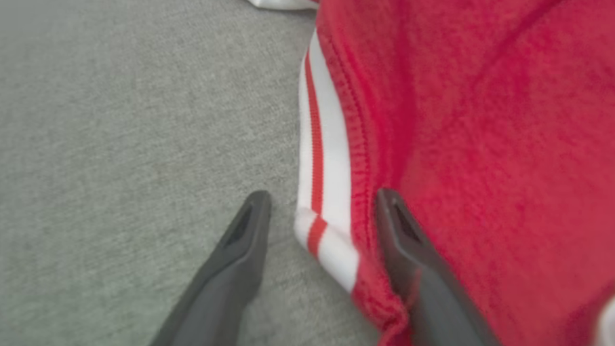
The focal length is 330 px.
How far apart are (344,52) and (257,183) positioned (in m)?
0.049

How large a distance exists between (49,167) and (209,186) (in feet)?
0.194

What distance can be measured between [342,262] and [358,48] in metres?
0.066

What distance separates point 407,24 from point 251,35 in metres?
0.068

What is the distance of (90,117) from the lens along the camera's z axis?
127 mm

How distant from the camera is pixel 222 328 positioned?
0.069 metres

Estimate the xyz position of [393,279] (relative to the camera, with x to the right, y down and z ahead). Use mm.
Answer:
(21, 26, 79)

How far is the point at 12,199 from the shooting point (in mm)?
111

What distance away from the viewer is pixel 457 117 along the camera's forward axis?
97 mm

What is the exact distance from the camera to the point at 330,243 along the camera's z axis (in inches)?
3.24

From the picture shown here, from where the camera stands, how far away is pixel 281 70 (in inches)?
5.02

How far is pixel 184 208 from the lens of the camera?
10.2cm

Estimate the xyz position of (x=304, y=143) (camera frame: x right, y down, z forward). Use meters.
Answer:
(-0.001, -0.009, 0.108)

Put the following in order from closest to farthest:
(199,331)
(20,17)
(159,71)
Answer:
(199,331) → (159,71) → (20,17)

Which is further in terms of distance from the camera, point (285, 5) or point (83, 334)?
point (285, 5)

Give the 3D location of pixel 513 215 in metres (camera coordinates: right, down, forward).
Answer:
(0.054, 0.011, 0.082)

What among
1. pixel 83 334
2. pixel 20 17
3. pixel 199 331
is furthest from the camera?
pixel 20 17

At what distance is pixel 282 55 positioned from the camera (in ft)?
0.433

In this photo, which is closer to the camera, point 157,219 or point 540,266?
point 540,266

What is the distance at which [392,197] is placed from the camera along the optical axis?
9.3cm

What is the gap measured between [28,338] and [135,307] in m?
0.029

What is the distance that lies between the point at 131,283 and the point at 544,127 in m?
0.125

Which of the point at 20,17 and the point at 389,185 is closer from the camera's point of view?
the point at 389,185
